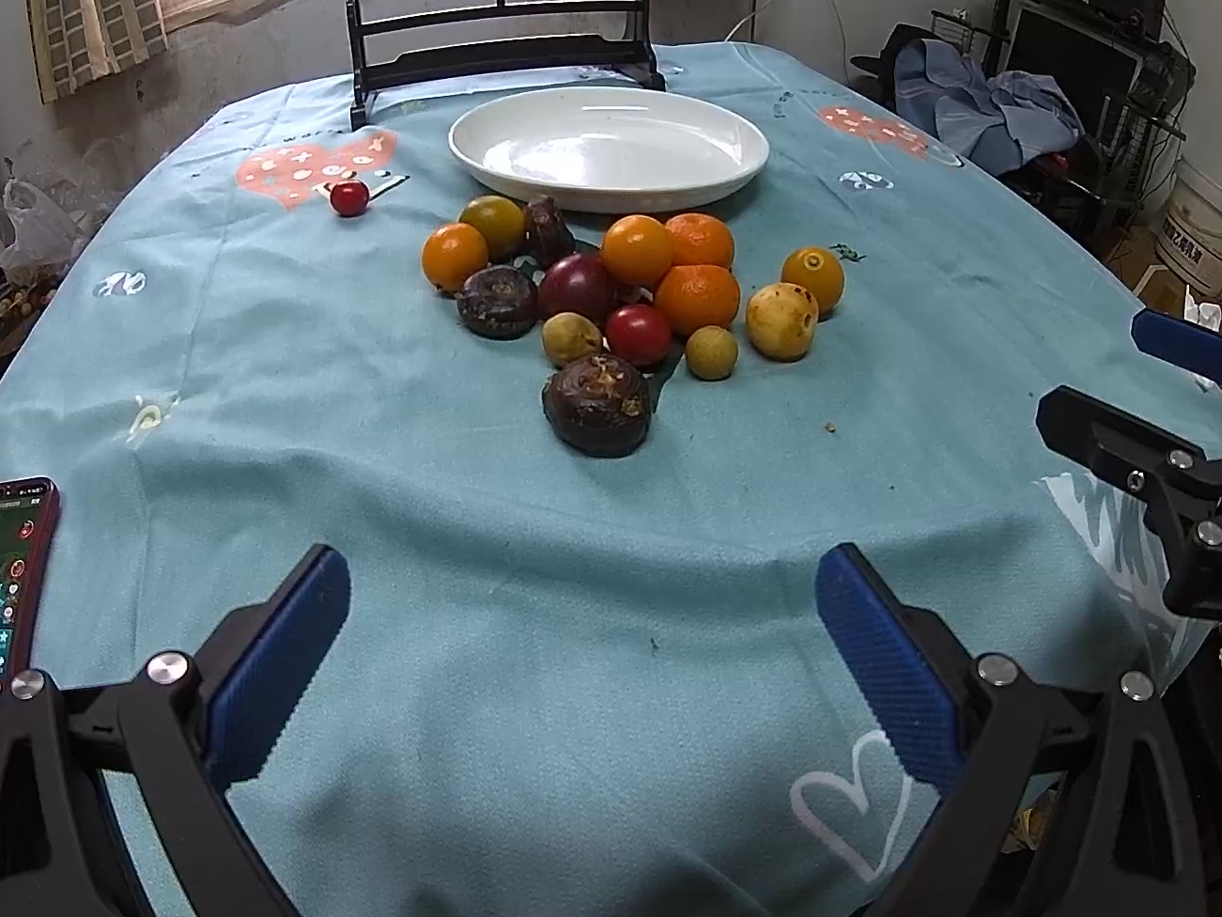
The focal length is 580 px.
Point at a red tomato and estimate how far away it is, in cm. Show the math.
Location: (640, 335)
Endpoints: (607, 341), (671, 330)
Apparent size = √((671 - 607)² + (341 - 330)²) = 65 px
True size ≈ 3.1 cm
Depth = focal length × true size / apparent size = 580 × 3.1 / 65 = 27.7 cm
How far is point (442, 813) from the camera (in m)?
0.13
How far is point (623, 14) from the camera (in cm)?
113.6
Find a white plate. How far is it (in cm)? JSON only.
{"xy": [598, 148], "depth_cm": 46.7}
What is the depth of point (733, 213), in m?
0.39
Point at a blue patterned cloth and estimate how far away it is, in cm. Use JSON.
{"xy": [582, 755], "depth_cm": 14.4}
